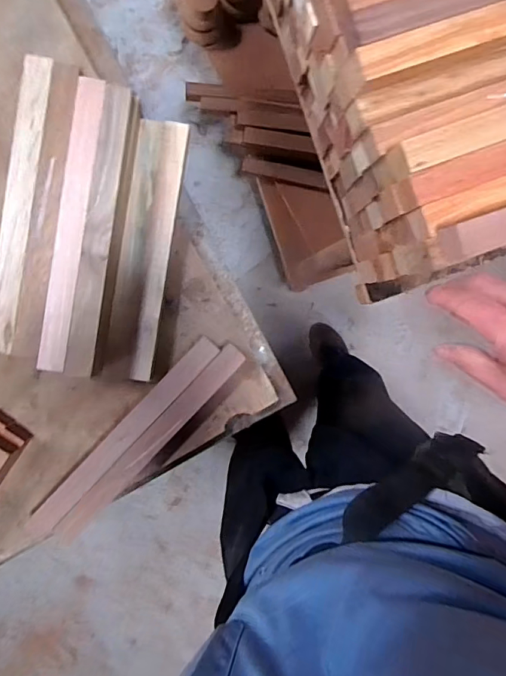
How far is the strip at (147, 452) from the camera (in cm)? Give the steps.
Endpoints: (238, 350), (61, 540)
Real size: about 33.3 cm
Size in the image = sqrt((238 - 61)^2 + (540 - 350)^2) = 260 px
Focal length: about 440 px
Distance from the camera = focal length * real size / size in the image = 440 * 33.3 / 260 = 56.4 cm
